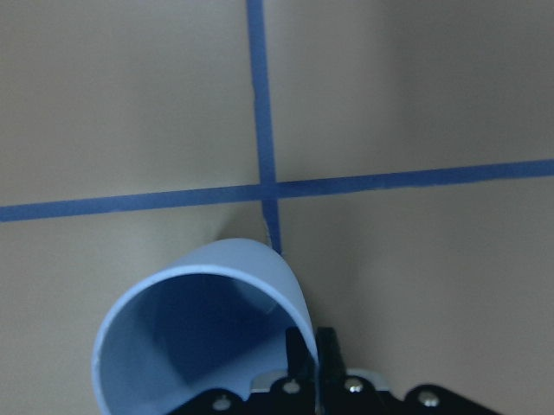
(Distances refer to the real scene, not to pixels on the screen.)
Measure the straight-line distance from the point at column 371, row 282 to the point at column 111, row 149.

~17.7 centimeters

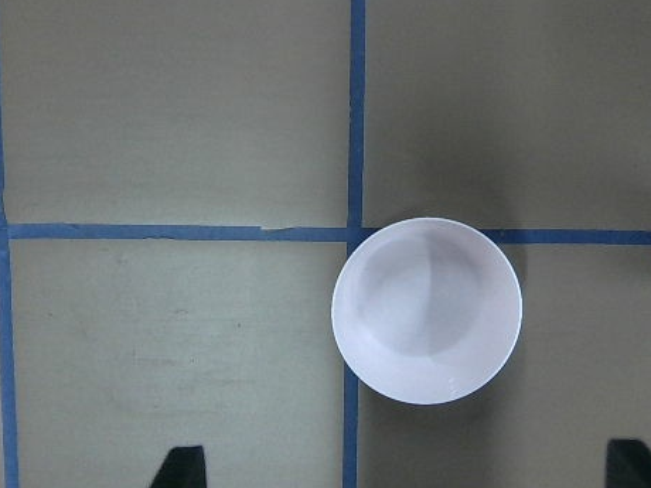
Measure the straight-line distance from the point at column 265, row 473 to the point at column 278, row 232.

~17.6 centimeters

